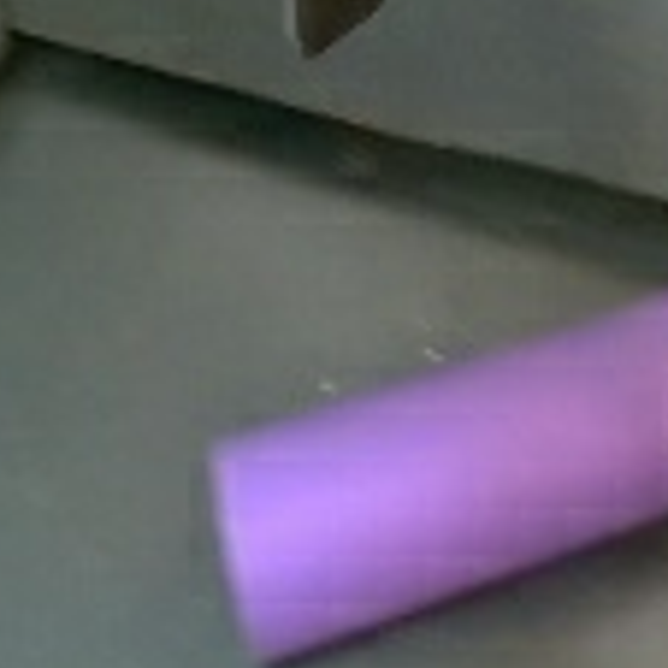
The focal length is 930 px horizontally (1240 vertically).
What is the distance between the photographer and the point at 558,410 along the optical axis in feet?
0.54

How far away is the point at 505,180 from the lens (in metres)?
0.24

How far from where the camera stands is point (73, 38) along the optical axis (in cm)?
26.1

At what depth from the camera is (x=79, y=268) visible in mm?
234

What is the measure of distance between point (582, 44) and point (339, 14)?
2.89 inches

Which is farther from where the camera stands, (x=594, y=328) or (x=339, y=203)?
(x=339, y=203)

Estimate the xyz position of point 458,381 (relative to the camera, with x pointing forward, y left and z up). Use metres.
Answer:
(0.171, -0.023, -0.007)

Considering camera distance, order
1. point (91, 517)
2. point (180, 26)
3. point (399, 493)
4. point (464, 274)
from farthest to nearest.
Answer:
point (180, 26) → point (464, 274) → point (91, 517) → point (399, 493)

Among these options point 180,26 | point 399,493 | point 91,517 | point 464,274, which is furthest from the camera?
point 180,26

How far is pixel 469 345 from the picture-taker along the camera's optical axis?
21.4 centimetres

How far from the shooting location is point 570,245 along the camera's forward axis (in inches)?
8.89

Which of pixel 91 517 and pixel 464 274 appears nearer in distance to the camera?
pixel 91 517

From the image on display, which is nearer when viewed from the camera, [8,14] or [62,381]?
[62,381]

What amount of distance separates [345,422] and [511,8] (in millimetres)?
99

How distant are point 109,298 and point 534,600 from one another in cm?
11.4

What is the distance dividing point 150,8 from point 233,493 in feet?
0.42

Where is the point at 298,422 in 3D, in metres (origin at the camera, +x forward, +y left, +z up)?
(0.171, 0.006, -0.012)

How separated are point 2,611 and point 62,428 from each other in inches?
1.31

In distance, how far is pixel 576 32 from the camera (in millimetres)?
219

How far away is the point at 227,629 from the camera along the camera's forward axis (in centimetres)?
18.5

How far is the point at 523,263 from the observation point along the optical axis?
0.735 feet

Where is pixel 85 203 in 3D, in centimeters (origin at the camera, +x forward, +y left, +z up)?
(24.4, 6.2, 2.4)

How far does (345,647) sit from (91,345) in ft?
0.27
